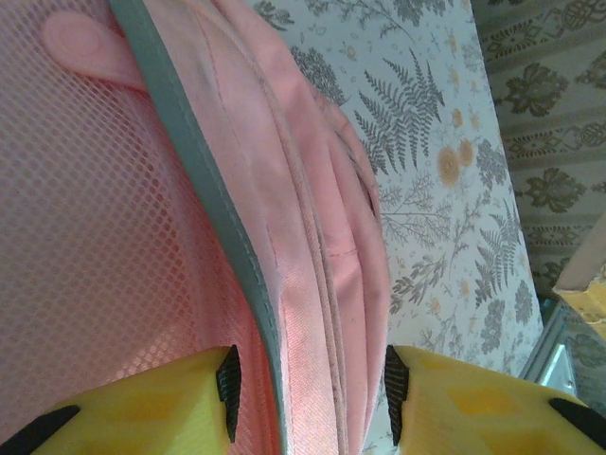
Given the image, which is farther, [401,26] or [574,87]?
[574,87]

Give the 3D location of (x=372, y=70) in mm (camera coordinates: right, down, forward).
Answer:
(55, -131, 306)

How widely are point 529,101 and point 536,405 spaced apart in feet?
1.738

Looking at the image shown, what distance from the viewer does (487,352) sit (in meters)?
0.427

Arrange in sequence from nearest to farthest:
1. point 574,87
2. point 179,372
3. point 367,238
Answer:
1. point 179,372
2. point 367,238
3. point 574,87

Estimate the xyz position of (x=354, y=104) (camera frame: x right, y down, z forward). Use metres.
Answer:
(0.038, -0.098, 0.292)

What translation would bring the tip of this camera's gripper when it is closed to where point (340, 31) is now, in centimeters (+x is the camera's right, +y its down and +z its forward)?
(2.5, -18.6, 19.0)

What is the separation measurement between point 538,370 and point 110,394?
609 millimetres

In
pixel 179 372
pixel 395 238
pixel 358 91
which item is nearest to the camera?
pixel 179 372

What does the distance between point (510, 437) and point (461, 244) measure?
14.17 inches

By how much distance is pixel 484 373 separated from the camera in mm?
74

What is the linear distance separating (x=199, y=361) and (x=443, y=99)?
0.373 metres

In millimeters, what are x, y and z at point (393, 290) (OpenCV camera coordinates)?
(75, 54, 318)

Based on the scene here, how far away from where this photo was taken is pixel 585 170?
1.552 ft

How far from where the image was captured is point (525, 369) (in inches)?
19.59

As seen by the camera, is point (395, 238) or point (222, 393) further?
point (395, 238)

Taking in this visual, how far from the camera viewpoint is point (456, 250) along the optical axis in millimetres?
385

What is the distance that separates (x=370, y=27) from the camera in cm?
30.5

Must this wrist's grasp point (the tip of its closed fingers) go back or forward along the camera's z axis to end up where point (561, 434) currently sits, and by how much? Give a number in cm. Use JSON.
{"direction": "back", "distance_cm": 3.9}

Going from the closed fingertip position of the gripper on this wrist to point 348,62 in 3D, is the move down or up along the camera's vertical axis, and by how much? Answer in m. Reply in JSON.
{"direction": "up", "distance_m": 0.165}

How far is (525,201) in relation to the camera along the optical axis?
544 millimetres

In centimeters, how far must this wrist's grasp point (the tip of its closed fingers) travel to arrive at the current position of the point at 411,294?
26.1

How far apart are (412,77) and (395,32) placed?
0.137ft

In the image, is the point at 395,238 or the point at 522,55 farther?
the point at 522,55

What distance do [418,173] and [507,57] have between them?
0.879 feet

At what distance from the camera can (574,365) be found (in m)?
0.611

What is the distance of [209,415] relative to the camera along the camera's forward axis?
2.72 inches
